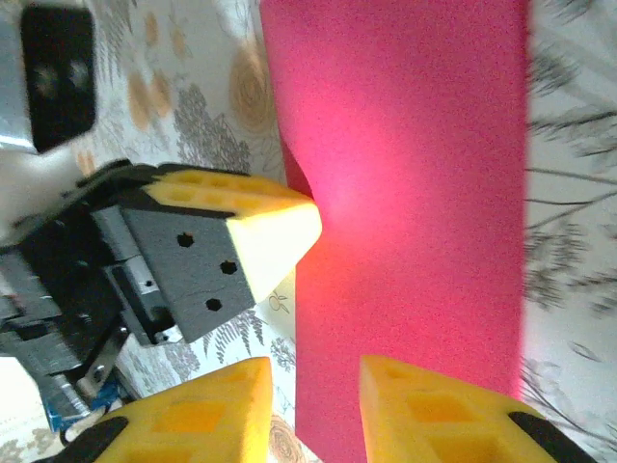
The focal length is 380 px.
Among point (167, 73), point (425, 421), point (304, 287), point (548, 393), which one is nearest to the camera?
point (425, 421)

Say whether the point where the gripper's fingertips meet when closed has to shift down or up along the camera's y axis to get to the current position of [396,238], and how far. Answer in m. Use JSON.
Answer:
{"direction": "up", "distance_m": 0.033}

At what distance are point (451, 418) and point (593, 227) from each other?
0.058 m

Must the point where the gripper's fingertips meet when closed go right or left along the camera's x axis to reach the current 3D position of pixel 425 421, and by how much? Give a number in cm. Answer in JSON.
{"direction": "right", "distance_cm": 1.9}

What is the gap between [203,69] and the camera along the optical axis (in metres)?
0.200

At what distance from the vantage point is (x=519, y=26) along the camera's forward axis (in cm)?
9.0

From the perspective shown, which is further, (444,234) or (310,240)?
(310,240)

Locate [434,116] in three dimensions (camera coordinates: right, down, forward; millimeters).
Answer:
(36, -34, 111)

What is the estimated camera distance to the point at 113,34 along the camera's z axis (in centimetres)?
28.5

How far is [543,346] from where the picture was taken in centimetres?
10.1

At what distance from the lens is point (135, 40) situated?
0.845 feet

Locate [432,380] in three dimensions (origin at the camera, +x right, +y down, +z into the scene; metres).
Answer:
(0.024, 0.030, 0.075)

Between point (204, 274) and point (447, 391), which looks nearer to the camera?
point (447, 391)

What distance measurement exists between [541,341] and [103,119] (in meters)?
0.375

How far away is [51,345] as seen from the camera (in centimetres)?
11.3

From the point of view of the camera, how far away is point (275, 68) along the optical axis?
0.157 metres

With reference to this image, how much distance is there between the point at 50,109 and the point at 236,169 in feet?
0.293

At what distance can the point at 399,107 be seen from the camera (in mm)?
119

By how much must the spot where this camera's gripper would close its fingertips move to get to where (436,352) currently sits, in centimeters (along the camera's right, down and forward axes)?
(4.1, 0.5, 3.3)

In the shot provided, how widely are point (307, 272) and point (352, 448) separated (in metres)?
0.075

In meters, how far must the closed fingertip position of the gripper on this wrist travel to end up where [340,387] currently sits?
0.072

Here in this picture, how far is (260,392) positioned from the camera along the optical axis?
7.7cm

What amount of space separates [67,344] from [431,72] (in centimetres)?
13.6

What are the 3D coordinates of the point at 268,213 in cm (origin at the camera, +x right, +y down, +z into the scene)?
(-1.5, -0.6, 13.2)

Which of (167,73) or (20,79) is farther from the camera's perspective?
(167,73)

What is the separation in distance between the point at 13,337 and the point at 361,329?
0.376ft

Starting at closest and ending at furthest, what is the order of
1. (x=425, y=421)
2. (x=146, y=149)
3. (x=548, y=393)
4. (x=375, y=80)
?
(x=425, y=421) < (x=548, y=393) < (x=375, y=80) < (x=146, y=149)
